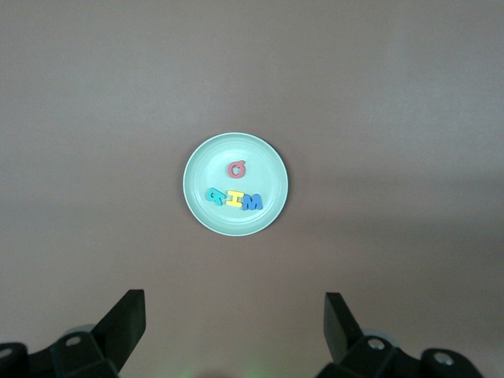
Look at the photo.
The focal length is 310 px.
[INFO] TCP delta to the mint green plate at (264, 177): 3 centimetres right, 5 centimetres up, 44 centimetres forward
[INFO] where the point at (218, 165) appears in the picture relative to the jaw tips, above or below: above
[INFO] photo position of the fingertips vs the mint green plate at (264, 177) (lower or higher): lower
